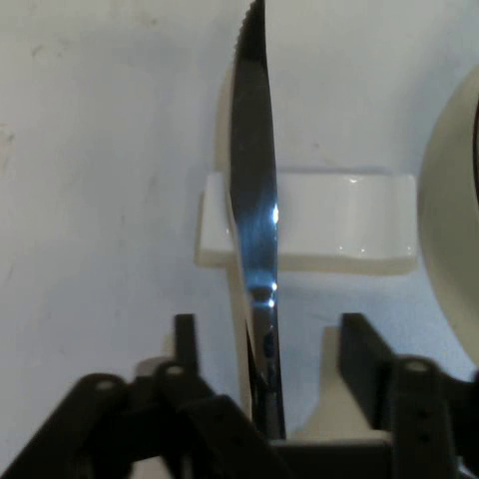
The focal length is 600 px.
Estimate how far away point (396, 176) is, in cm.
21.5
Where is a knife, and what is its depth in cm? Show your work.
Pixel: (253, 185)
Endpoints: (235, 221), (278, 218)
Span in pixels = √((278 − 235)² + (221 − 218)²) = 43 px
Actual span ≈ 1.5 cm
Depth = focal length × actual span ÷ span in pixels = 600 × 1.5 ÷ 43 = 20.9 cm
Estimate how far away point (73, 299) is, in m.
0.24
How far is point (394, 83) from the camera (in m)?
0.24
